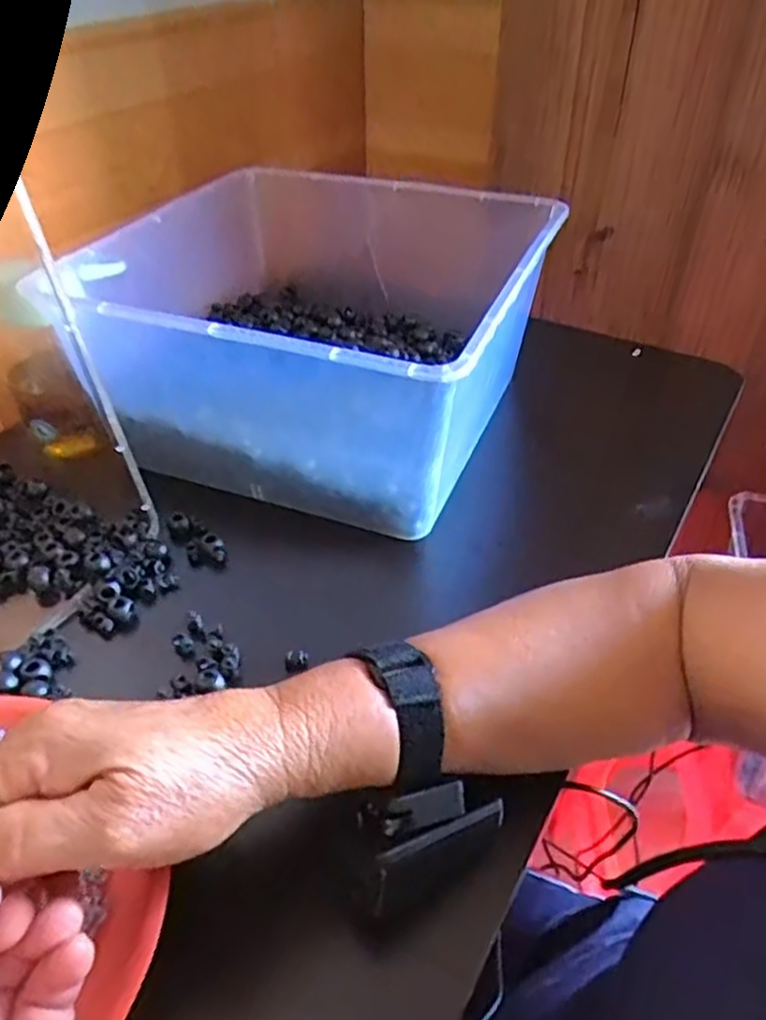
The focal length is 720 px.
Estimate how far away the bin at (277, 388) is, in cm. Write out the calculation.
Edge pixels: (59, 272), (541, 272)
Real span ≈ 37.0 cm
Apparent span = 541 - 59 = 482 px
Depth = focal length * real span / apparent span = 720 * 37.0 / 482 = 55.3 cm
